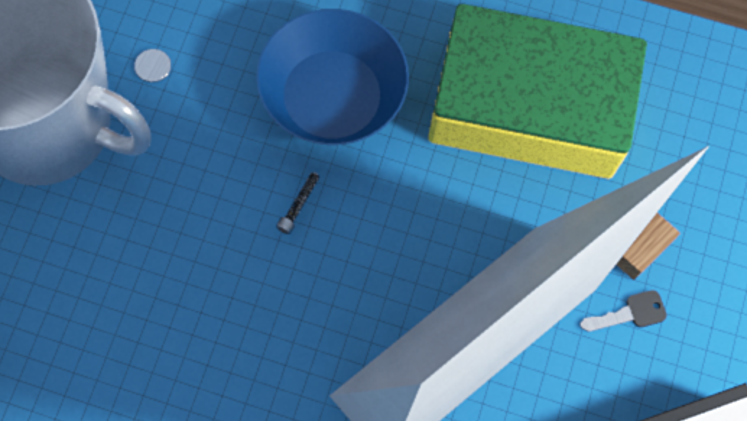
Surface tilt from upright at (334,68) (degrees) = 90°
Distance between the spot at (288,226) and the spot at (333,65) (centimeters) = 10 cm
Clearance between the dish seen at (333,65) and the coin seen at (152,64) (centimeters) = 6 cm
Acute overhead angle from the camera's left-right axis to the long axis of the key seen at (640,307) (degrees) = 16°
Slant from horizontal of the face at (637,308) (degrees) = 2°
